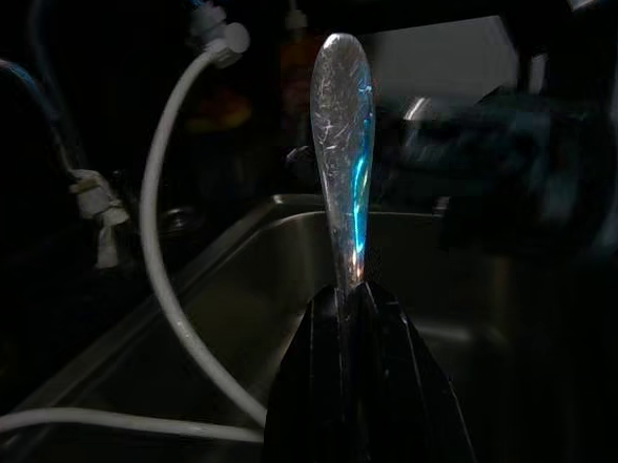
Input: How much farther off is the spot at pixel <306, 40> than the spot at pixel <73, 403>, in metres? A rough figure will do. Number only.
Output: 0.31
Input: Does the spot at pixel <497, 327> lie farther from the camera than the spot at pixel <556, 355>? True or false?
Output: True
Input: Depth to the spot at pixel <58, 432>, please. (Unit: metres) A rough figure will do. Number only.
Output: 0.32
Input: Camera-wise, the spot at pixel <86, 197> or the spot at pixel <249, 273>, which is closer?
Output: spot at pixel <86, 197>
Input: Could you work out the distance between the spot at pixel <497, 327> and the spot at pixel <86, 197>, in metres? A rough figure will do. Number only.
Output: 0.48
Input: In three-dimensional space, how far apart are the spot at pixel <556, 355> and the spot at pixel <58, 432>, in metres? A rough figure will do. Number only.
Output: 0.44
